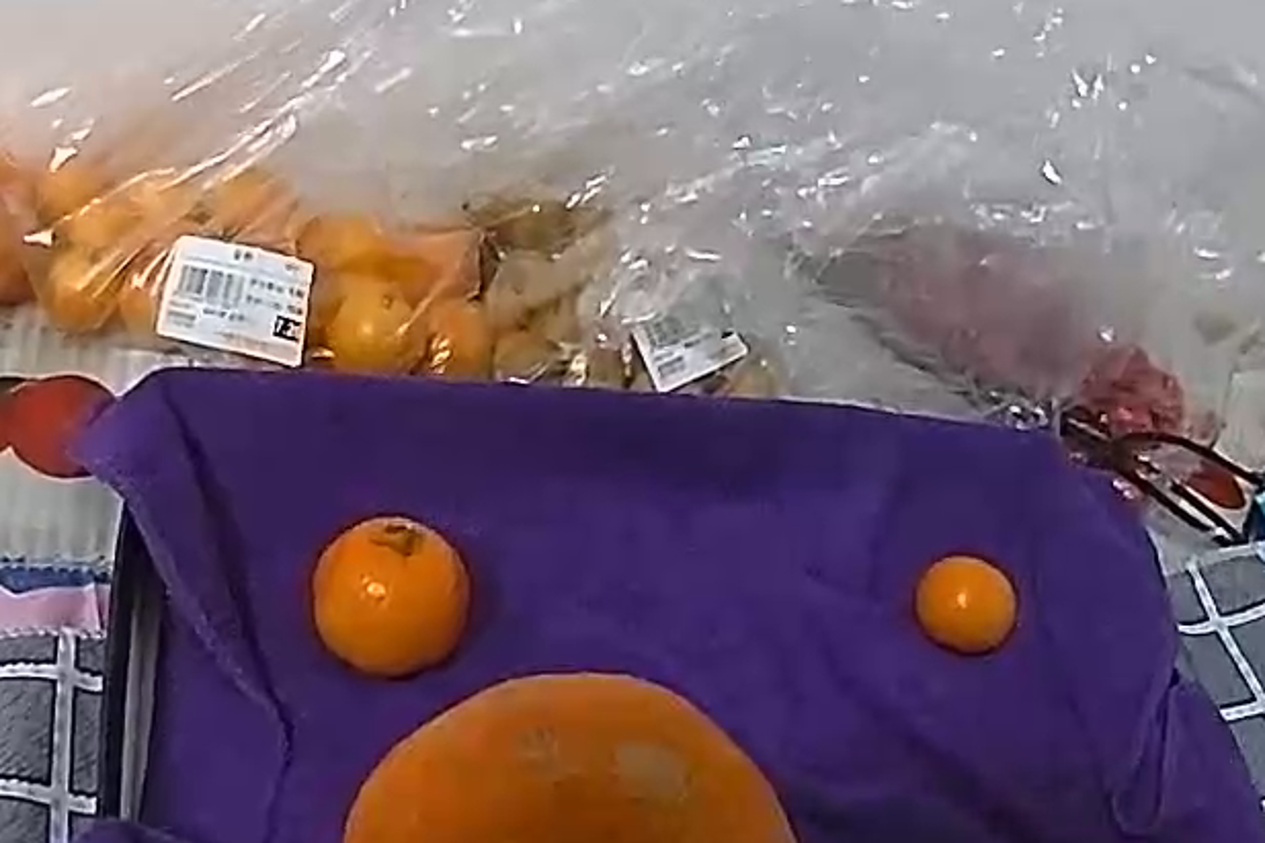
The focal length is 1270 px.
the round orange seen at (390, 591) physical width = 4.3 cm
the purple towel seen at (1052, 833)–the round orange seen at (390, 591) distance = 21.1 cm
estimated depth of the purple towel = 36.1 cm
